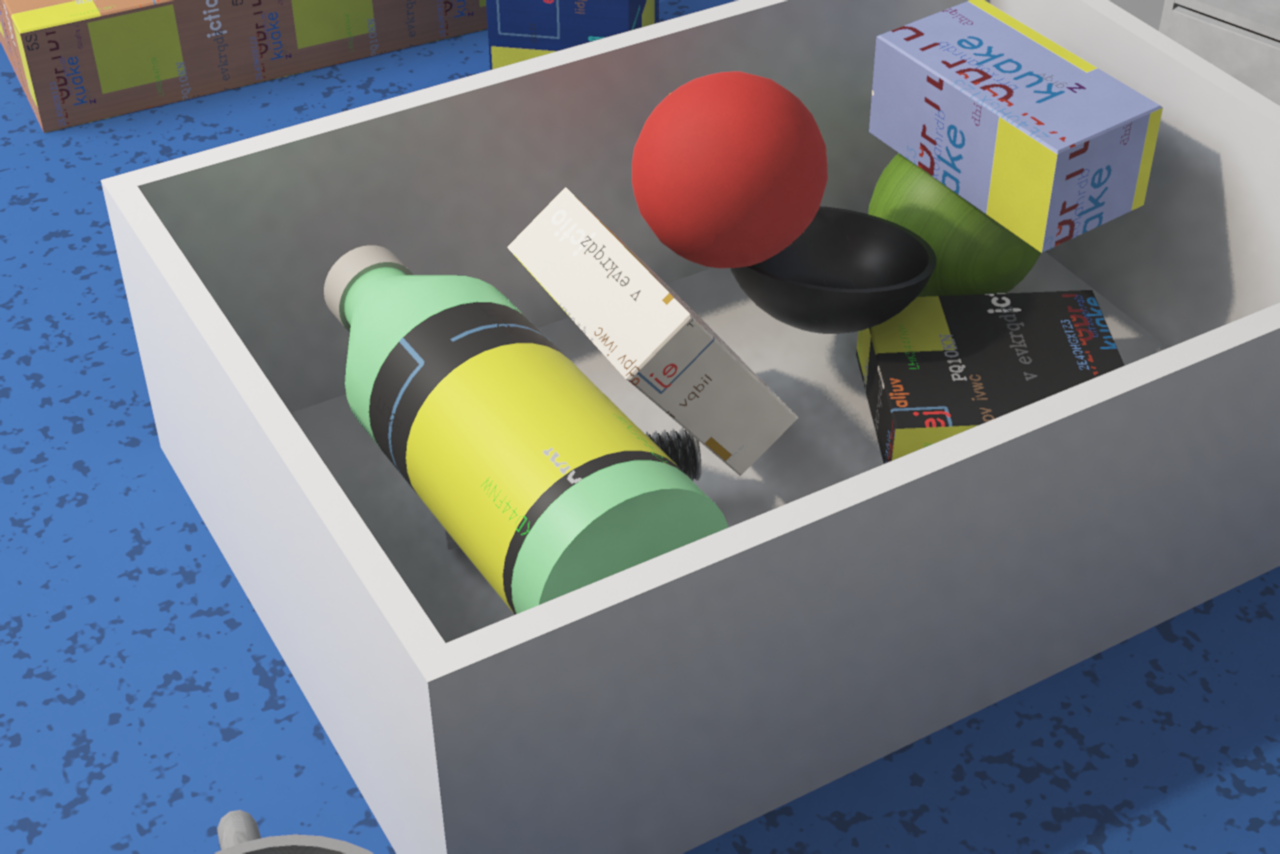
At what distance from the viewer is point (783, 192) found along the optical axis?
63.8 cm

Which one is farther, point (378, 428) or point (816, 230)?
point (816, 230)

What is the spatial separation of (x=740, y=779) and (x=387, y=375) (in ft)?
0.538

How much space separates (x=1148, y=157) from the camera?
0.678m

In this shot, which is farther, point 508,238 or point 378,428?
point 508,238

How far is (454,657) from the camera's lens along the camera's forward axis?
0.463 meters

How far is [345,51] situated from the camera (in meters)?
0.923

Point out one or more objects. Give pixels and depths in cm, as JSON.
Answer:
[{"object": "box", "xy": [651, 333], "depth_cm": 59.3}]

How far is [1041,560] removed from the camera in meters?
0.572

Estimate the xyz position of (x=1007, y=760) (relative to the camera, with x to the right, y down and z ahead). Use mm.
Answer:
(117, 106, 590)

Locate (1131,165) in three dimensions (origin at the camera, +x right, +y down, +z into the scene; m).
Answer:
(0.179, -0.095, 0.675)

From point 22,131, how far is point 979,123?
46.4 cm

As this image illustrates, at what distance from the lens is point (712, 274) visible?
0.786 m

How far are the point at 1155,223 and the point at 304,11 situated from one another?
0.421 m

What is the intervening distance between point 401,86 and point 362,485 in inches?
11.58

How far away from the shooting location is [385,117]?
66.1 centimetres

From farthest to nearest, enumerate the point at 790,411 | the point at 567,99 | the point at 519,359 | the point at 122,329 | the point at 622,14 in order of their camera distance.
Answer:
the point at 622,14 > the point at 122,329 > the point at 567,99 > the point at 790,411 > the point at 519,359

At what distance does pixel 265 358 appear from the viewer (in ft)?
2.281
